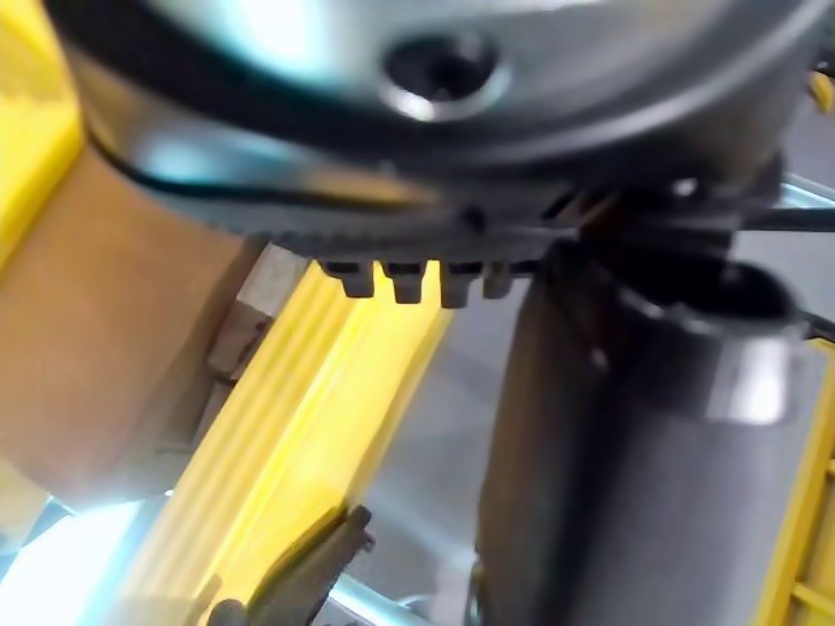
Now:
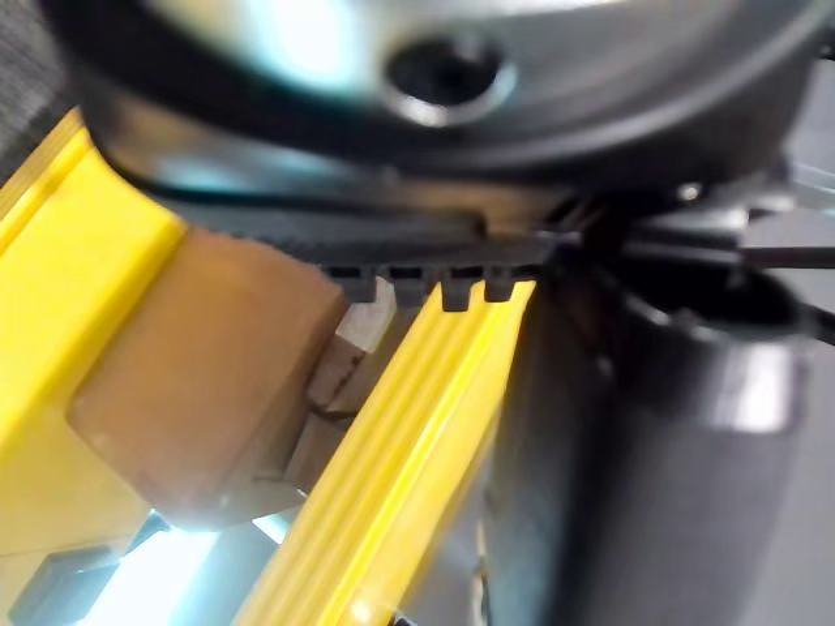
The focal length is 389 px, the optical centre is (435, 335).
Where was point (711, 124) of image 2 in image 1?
on the gripper
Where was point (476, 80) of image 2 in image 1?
on the gripper
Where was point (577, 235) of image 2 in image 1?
on the gripper
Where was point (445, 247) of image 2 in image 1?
on the gripper
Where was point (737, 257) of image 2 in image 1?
on the gripper
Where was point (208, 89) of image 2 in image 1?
on the gripper
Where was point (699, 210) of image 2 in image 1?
moved
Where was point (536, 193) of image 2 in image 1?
on the gripper
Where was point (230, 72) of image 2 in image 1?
on the gripper
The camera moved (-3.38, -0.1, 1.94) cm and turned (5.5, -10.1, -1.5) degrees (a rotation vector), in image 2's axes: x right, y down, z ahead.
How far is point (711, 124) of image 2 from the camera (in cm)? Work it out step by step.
Match in image 1: it moves with the camera, so can't triangulate
Depth by eye ≈ 4.1 cm
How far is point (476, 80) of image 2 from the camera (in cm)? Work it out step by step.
Match in image 1: it moves with the camera, so can't triangulate
Depth by eye ≈ 4.2 cm
